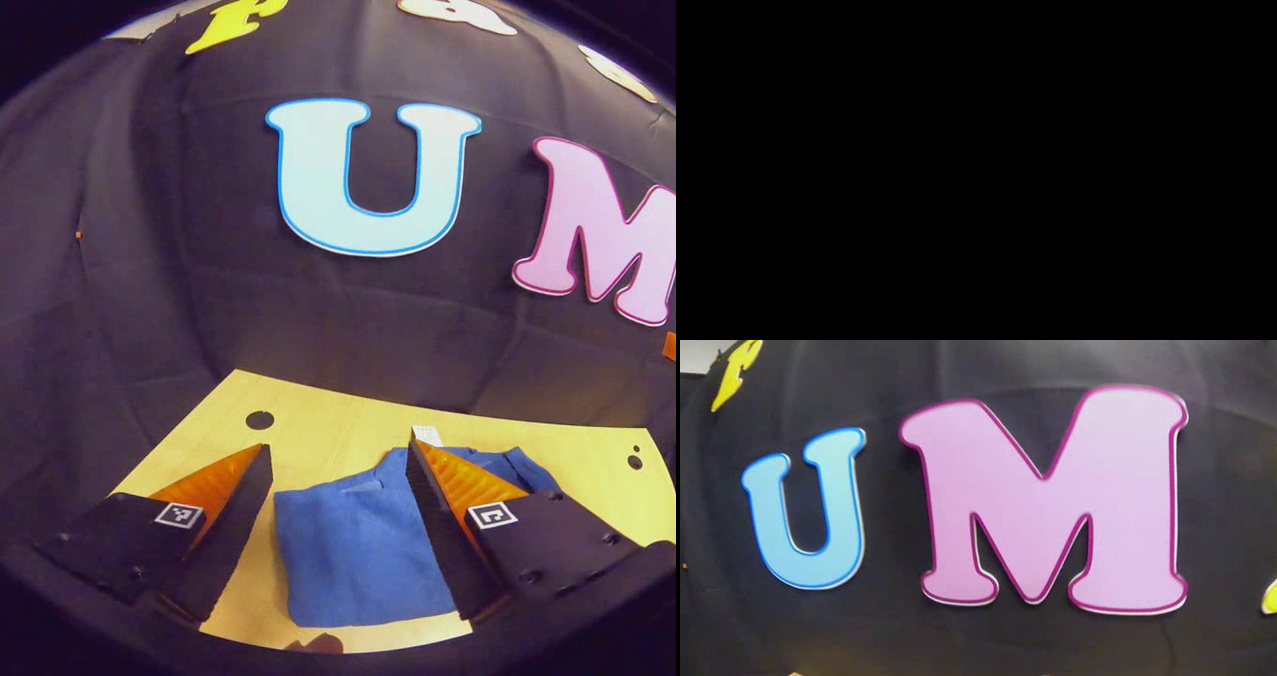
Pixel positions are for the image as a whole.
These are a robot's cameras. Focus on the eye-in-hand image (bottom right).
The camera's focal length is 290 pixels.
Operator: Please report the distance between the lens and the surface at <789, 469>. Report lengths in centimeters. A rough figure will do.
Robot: 46 cm
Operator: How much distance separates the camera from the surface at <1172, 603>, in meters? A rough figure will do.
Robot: 0.30 m
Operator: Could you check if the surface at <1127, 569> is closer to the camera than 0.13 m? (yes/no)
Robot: no
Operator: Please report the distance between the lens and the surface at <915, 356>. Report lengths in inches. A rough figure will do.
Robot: 15 in
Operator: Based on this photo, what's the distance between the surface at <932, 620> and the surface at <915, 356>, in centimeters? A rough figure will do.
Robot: 46 cm
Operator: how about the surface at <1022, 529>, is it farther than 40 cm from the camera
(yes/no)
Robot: no
